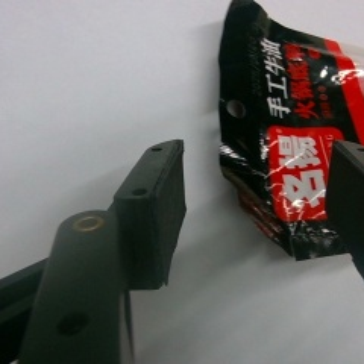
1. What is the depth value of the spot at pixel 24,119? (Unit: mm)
132 millimetres.
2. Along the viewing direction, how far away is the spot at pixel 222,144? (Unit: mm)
124 millimetres.
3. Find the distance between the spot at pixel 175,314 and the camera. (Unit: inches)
4.4 inches.
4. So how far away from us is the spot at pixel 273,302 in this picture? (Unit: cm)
11.7 centimetres.
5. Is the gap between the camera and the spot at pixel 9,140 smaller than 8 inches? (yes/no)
Yes.
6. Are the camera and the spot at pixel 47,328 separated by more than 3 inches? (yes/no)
No.
